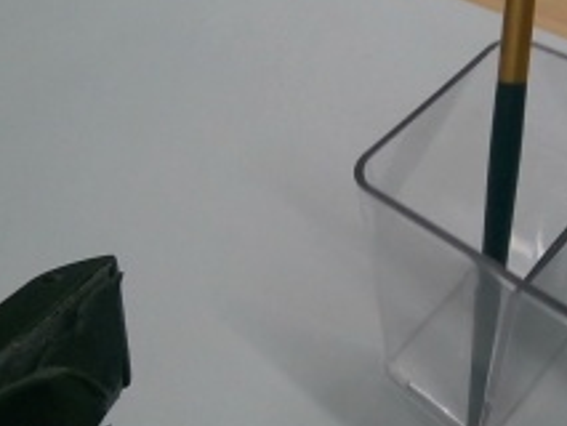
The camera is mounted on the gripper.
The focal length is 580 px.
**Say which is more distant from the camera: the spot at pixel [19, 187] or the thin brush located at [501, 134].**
The spot at pixel [19, 187].

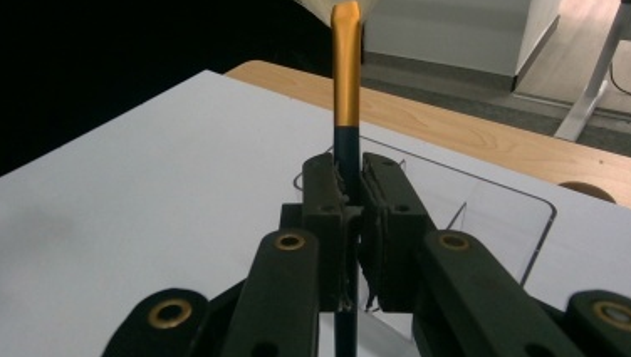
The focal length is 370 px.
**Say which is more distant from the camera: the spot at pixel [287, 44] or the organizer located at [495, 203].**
The spot at pixel [287, 44].

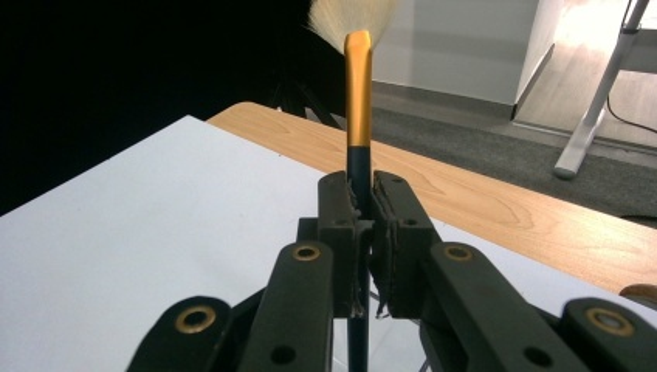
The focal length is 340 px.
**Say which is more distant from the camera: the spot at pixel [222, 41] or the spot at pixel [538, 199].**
The spot at pixel [222, 41].

